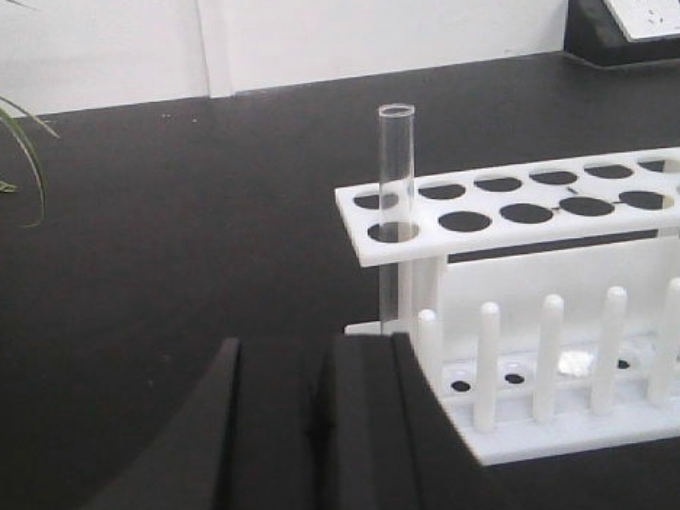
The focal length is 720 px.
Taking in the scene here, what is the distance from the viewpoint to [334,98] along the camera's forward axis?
80.0cm

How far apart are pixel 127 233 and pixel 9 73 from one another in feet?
1.179

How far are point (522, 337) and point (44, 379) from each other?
259 millimetres

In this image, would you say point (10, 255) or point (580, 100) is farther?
point (580, 100)

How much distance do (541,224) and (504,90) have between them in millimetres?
506

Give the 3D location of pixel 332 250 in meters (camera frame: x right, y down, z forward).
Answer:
(-0.005, -0.003, 0.504)

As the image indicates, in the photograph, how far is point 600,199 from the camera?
0.355 m

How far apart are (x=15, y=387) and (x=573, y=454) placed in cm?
28.8

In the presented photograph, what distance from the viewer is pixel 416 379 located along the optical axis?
0.104m

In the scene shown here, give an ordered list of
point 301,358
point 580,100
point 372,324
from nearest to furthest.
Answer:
point 301,358 < point 372,324 < point 580,100

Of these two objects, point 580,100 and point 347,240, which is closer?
point 347,240

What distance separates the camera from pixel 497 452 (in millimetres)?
334

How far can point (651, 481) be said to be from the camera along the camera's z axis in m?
0.324

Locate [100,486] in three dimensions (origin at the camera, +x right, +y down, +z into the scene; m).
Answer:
(-0.109, 0.105, 0.331)

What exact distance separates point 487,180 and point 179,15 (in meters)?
0.520

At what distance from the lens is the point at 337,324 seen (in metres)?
0.428

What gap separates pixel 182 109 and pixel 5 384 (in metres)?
0.459

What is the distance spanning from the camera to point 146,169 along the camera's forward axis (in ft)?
2.123

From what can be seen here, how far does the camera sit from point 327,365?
106 mm

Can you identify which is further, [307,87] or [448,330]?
[307,87]

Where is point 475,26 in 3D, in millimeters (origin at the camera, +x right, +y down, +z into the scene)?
(168, -282, 878)

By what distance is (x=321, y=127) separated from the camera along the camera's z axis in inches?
28.40

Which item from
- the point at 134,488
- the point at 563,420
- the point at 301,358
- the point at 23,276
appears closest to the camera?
the point at 134,488
